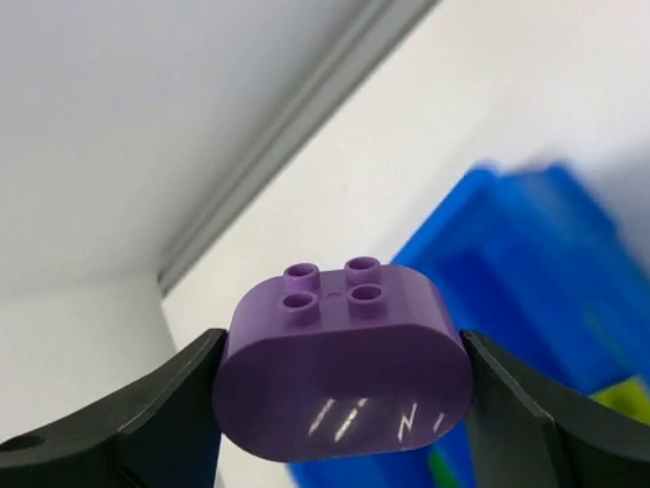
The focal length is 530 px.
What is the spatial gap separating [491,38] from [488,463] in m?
0.30

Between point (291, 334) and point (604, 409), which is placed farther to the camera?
point (291, 334)

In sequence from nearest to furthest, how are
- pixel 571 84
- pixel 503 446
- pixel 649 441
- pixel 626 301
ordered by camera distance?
1. pixel 649 441
2. pixel 503 446
3. pixel 626 301
4. pixel 571 84

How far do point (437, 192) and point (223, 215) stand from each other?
0.34m

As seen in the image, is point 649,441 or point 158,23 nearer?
point 649,441

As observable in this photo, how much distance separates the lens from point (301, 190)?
530mm

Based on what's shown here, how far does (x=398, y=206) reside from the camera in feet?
1.41

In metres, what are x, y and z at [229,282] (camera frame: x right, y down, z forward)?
(-0.120, 0.049, 0.683)

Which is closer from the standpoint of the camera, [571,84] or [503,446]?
[503,446]

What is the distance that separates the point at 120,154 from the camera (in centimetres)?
52.6

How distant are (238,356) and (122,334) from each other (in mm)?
875

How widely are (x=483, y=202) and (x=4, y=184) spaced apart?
435 millimetres

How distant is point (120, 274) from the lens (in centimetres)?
85.5

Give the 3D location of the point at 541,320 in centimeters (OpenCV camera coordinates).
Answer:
(14.2, 5.0, 33.9)

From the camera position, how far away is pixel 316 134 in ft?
1.64

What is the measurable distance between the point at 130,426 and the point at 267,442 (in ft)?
0.17

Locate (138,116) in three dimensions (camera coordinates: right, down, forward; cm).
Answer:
(-16.3, -11.2, 47.8)

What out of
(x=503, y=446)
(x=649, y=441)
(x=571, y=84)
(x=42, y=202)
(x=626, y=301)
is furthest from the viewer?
(x=42, y=202)

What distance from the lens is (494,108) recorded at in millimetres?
348

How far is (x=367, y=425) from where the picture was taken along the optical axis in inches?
4.80

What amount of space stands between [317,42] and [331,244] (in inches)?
7.08

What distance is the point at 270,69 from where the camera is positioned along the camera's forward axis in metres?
0.48

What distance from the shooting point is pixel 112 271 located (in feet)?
2.72
